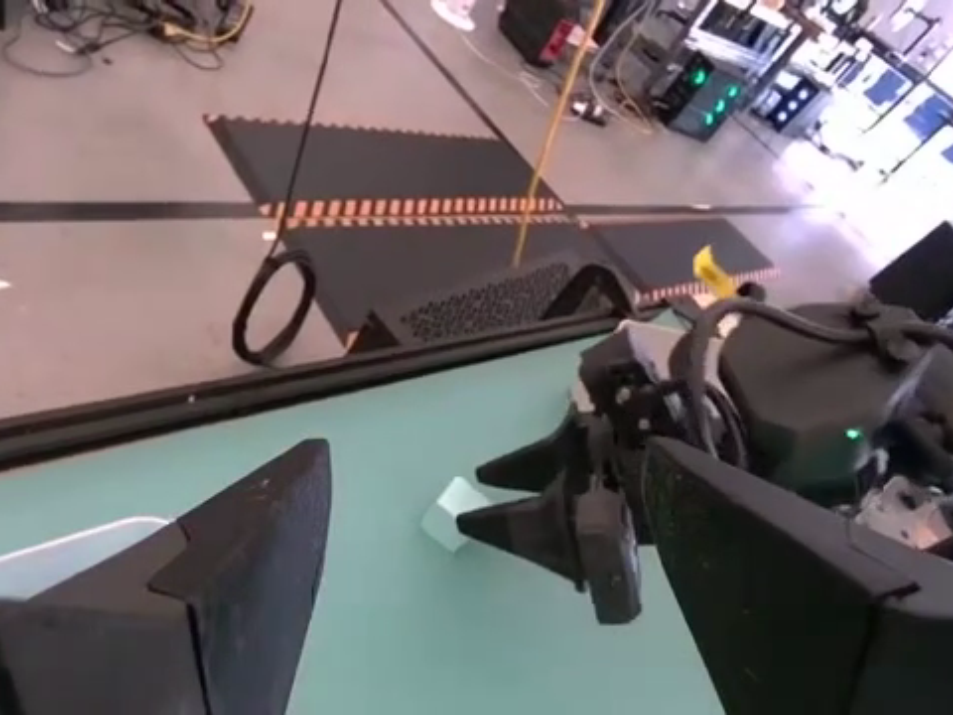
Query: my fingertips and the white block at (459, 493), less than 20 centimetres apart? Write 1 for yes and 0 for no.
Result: 0
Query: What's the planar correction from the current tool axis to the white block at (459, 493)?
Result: right by 0.9 centimetres, then down by 16.1 centimetres
